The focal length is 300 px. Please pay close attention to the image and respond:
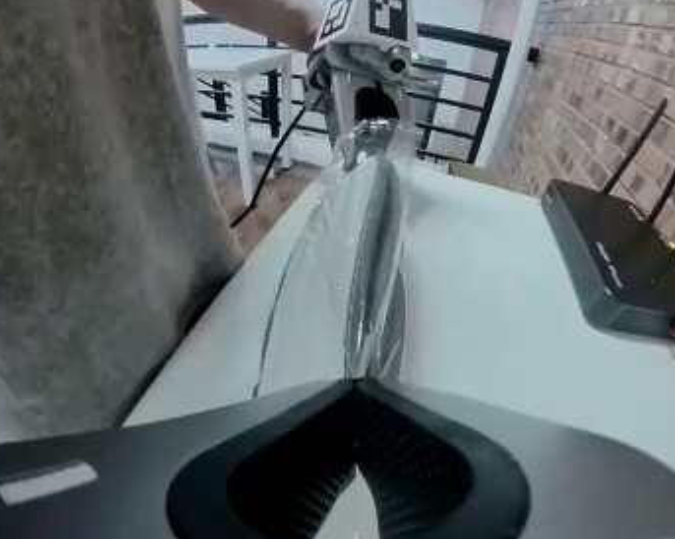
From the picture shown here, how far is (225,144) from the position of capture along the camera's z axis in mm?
2113

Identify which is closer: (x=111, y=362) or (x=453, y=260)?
(x=111, y=362)

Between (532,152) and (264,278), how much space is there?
1.33 m

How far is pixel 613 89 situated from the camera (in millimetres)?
518

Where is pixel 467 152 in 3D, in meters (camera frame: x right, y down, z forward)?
(0.888, -0.790, 1.803)

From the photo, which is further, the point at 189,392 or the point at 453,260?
the point at 453,260

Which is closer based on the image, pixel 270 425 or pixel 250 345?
pixel 270 425

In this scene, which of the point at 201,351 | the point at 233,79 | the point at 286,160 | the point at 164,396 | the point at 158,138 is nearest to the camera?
the point at 158,138

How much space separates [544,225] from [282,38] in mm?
446

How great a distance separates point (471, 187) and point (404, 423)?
0.43 meters

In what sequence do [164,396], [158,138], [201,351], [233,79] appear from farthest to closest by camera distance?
1. [233,79]
2. [201,351]
3. [164,396]
4. [158,138]

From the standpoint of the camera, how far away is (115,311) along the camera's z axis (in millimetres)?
180

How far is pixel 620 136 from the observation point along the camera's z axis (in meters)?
0.49

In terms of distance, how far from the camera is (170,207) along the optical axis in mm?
206

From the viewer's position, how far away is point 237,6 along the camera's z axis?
27.3cm

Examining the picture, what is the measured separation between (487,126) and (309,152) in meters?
1.16

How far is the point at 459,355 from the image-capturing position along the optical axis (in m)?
0.24

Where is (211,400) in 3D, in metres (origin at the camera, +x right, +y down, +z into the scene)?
(-0.092, 0.097, 0.205)

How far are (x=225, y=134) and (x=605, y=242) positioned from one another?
95.93 inches

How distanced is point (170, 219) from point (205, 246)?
0.05 m

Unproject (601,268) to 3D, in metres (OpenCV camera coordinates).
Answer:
(0.274, 0.007, 0.244)

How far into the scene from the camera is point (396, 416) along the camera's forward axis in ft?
0.27

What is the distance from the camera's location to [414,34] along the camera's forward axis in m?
0.24
